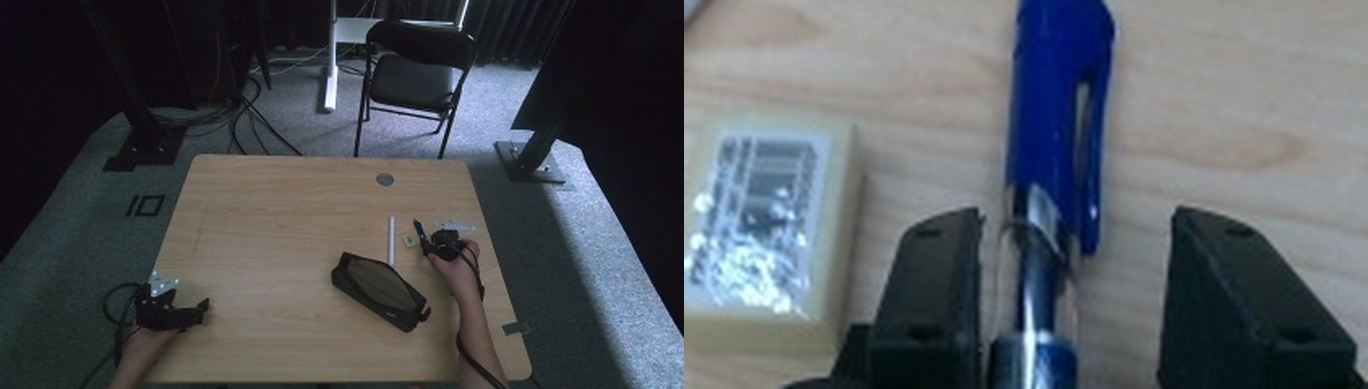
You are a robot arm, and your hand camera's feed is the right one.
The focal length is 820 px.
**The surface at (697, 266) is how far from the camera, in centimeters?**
10.5 centimeters

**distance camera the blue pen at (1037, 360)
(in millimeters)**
102 millimeters

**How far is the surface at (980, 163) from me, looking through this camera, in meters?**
0.130 meters

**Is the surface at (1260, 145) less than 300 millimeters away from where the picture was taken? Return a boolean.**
True

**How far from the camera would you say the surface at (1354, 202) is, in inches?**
5.1 inches

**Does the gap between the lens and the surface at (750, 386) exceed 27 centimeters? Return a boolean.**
False

